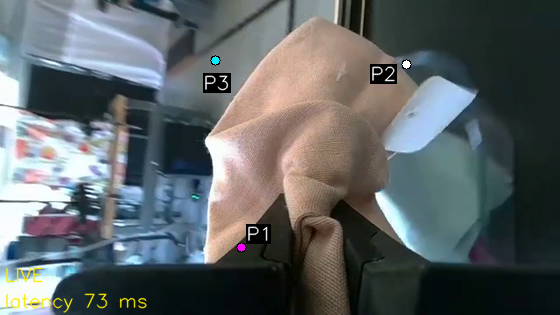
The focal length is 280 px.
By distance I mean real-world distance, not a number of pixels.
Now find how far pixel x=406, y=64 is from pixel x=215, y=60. About 3.32 m.
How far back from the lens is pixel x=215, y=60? About 3.29 m.
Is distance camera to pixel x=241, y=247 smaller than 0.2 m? Yes.
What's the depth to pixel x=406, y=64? About 0.28 m.
